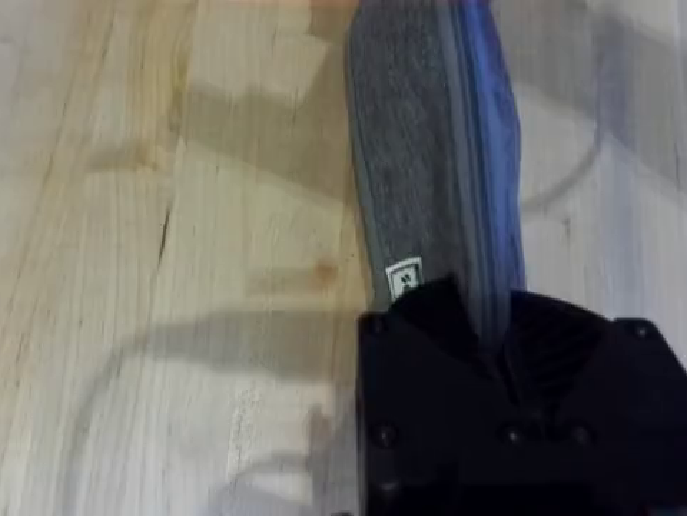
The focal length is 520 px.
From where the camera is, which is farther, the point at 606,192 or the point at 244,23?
the point at 244,23

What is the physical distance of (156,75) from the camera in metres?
0.29

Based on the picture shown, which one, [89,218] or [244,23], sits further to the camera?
[244,23]

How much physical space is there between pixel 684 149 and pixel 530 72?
0.10 m

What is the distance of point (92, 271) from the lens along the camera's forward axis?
0.27 meters

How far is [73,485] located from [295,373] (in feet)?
0.37

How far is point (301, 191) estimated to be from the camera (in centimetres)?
27.9

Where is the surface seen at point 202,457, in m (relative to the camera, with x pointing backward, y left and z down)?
(-0.245, 0.066, 0.094)

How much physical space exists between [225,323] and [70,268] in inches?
3.30

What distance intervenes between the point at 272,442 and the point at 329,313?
2.64 inches

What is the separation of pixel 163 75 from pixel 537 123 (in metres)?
0.21

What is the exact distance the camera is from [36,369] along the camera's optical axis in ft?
0.83

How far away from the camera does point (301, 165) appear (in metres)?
0.28

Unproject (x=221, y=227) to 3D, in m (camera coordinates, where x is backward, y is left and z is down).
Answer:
(-0.273, 0.064, -0.016)

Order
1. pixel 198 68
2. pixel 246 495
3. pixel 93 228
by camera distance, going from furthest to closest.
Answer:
pixel 198 68, pixel 93 228, pixel 246 495

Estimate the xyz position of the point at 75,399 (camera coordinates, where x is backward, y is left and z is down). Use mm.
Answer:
(-250, 128, 67)

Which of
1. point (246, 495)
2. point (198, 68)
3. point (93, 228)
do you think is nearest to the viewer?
point (246, 495)

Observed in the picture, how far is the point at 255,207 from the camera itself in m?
0.28

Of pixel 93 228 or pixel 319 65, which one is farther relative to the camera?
pixel 319 65

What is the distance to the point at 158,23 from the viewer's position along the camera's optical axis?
0.30 m

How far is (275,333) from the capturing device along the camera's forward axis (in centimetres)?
26.0

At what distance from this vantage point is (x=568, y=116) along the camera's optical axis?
0.29m

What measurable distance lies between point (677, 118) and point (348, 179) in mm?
192
